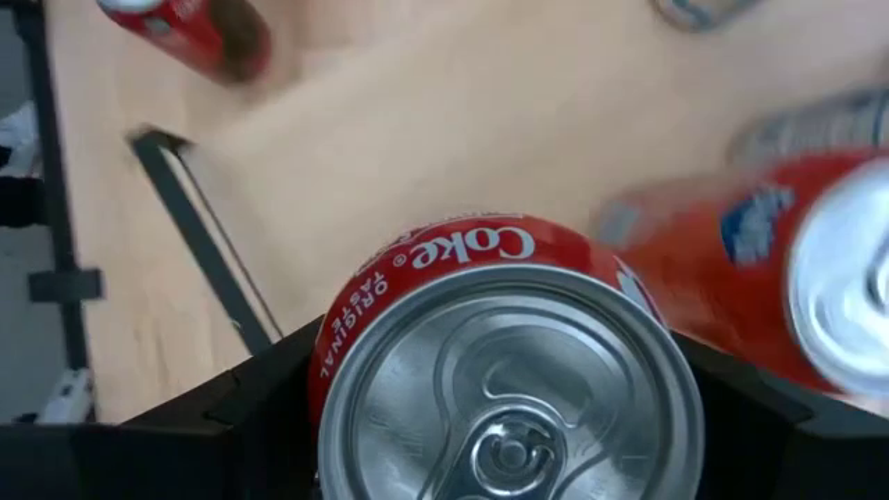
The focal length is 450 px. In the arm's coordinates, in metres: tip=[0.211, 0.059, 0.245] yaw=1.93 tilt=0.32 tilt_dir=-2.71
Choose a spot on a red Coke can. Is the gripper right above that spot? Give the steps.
Red Coke can: at (507, 375)
Spot straight below the gripper: (484, 329)
Gap right in the image ≈ 0.002 m
Gap up in the image ≈ 0.002 m
Image right, in the arm's axes = (cos(yaw), sin(yaw)) = (cos(1.93), sin(1.93)) = (-0.352, 0.936)
Image up, in the arm's axes = (-sin(yaw), cos(yaw)) = (-0.936, -0.352)
Move = gap right · image right + gap up · image up = 0.002 · (-0.352, 0.936) + 0.002 · (-0.936, -0.352) = (-0.003, 0.001) m
Target = tip + move = (0.211, 0.059) + (-0.003, 0.001) = (0.208, 0.060) m
Length of the move = √((-0.003)² + 0.001²) = 0.003 m
Lined up (within 0.02 m)? 0.003 < 0.02, so yes
